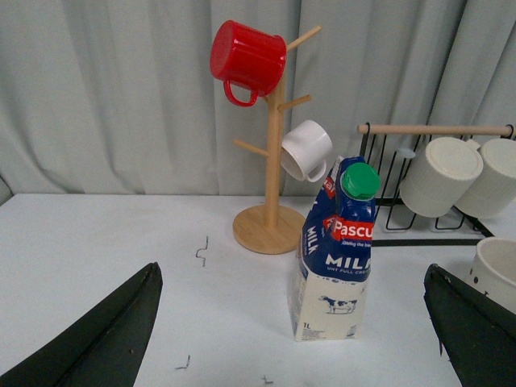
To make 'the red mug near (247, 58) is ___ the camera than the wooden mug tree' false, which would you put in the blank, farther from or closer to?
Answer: Farther from.
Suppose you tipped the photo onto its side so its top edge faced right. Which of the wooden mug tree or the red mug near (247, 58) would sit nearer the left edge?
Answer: The wooden mug tree.
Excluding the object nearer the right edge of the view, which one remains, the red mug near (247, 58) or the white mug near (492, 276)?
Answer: The red mug.
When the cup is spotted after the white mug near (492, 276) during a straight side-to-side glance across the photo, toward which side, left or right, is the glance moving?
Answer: Left.
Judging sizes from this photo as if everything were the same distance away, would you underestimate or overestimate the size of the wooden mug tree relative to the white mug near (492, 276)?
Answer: Underestimate.
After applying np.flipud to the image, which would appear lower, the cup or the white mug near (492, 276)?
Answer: The cup.
